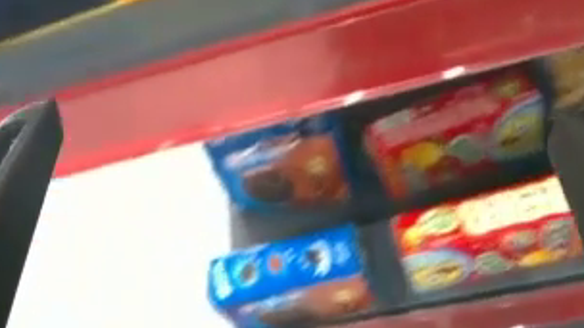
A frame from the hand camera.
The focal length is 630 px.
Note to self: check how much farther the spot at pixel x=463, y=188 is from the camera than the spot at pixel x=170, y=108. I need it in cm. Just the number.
34.8
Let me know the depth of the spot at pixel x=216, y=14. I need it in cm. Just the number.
26.0
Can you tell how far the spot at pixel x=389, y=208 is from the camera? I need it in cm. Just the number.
62.5
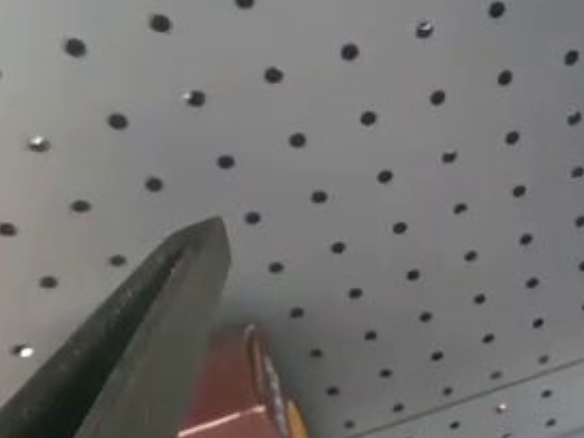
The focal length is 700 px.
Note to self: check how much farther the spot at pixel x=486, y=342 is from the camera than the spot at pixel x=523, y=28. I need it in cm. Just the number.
7.8
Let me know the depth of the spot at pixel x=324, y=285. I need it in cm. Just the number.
27.9
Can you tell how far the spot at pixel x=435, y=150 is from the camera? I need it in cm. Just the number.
25.1
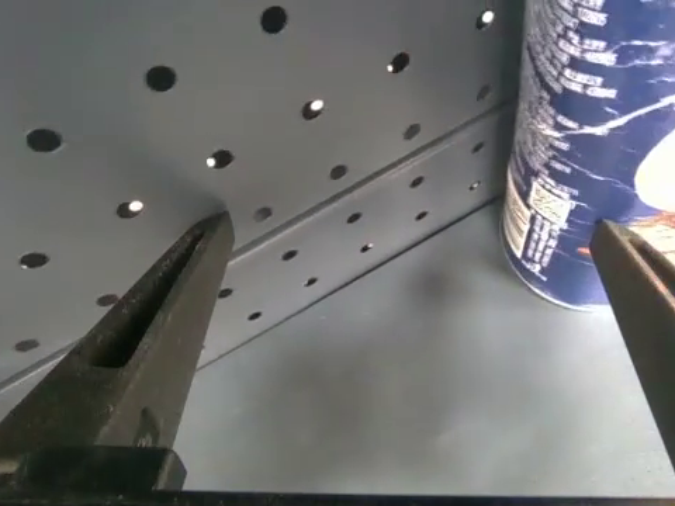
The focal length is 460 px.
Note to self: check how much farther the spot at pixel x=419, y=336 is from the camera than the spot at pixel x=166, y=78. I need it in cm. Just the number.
8.2
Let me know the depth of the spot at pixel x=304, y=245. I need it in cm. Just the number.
15.7
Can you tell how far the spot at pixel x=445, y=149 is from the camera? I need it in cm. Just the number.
15.0
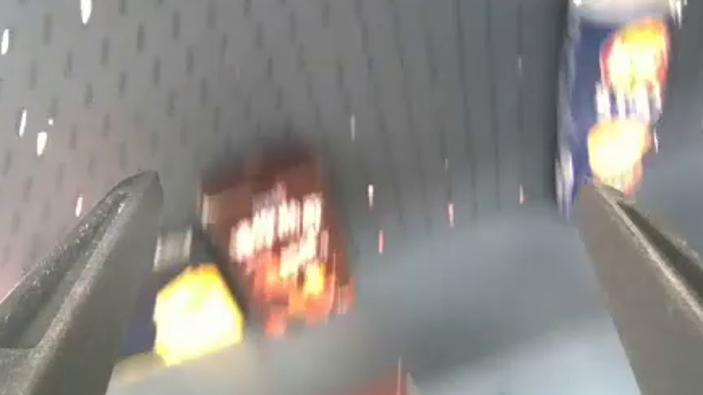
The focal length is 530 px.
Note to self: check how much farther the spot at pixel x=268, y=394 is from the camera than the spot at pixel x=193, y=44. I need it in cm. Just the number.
5.8
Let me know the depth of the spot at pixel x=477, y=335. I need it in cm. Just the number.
42.9
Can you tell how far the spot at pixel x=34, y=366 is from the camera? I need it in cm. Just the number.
6.9
